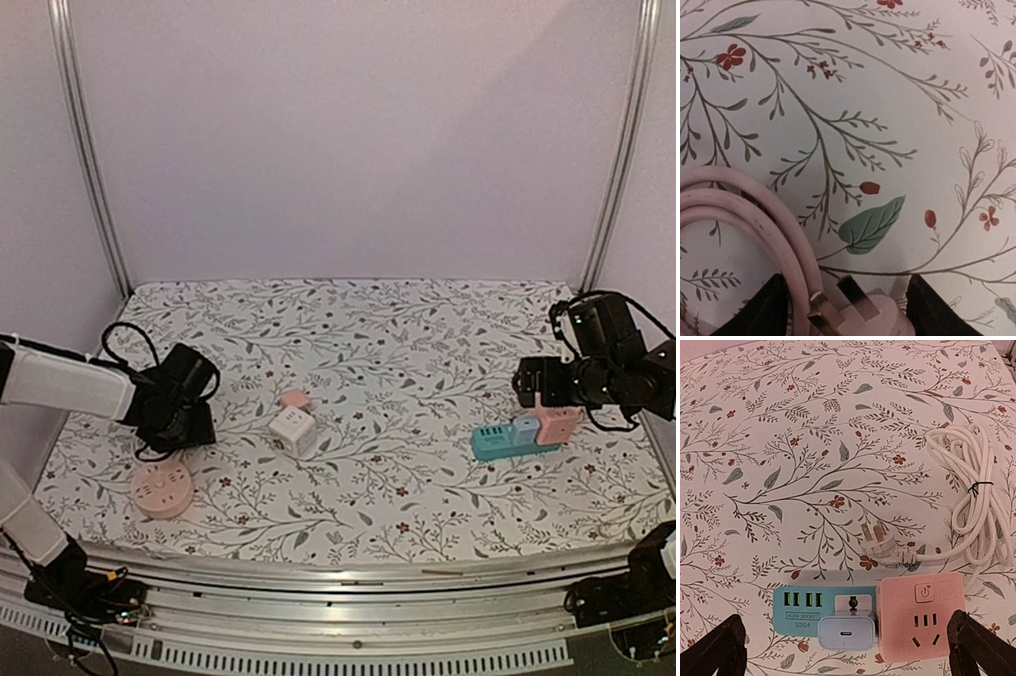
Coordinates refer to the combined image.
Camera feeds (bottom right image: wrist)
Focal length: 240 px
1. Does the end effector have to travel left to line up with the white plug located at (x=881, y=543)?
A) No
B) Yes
A) No
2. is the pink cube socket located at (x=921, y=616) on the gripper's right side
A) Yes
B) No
A) Yes
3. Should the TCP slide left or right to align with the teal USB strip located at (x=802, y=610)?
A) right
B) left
B) left
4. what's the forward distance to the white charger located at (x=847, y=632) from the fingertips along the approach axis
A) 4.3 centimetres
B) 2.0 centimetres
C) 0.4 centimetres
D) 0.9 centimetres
A) 4.3 centimetres
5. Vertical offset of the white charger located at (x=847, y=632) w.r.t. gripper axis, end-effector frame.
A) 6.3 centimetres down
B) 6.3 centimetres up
A) 6.3 centimetres down
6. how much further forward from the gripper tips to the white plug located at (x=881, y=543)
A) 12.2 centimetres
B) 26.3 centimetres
A) 12.2 centimetres
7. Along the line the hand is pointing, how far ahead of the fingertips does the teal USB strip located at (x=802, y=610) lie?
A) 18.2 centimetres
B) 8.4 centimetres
B) 8.4 centimetres
